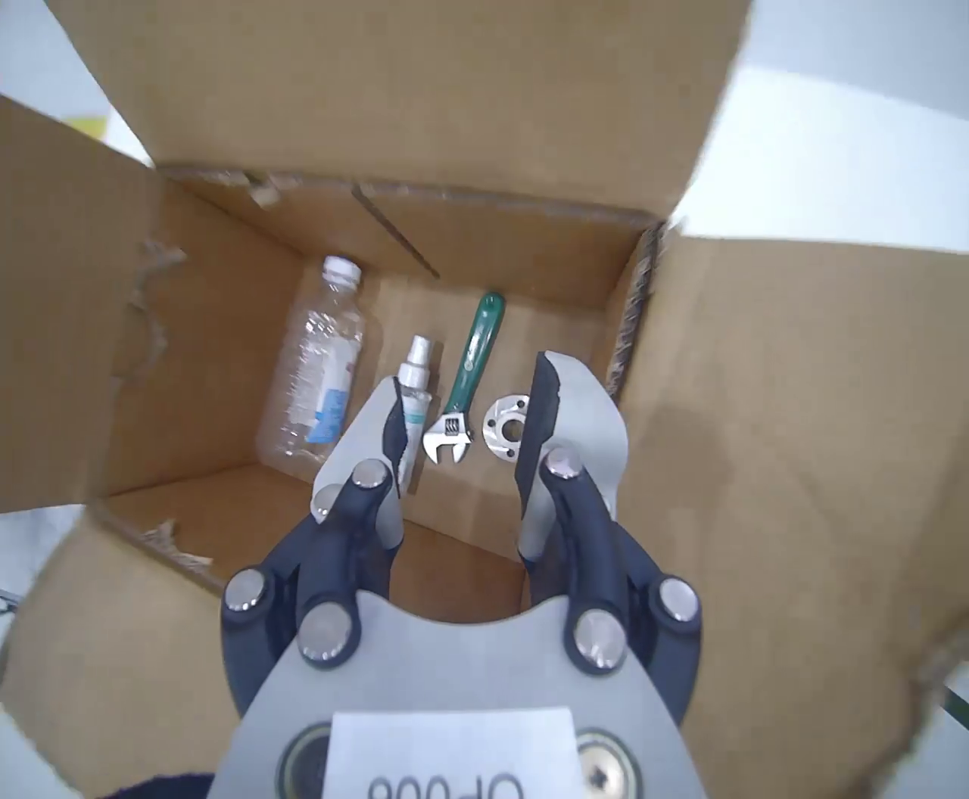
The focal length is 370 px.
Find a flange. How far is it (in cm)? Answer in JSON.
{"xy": [503, 426], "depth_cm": 30.4}
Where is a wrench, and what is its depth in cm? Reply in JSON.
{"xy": [465, 380], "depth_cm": 30.9}
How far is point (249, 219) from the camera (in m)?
0.26
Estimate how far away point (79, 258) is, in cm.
20.1
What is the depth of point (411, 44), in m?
0.12
